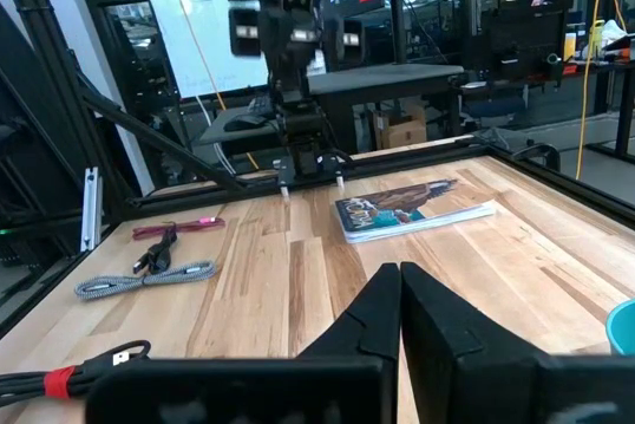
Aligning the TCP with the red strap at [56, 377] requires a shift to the left.
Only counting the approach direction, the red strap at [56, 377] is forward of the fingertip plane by 5.6in.
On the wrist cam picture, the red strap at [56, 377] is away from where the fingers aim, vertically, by 7.0in down.
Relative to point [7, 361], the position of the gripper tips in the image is higher.
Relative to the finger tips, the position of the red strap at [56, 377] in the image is lower.
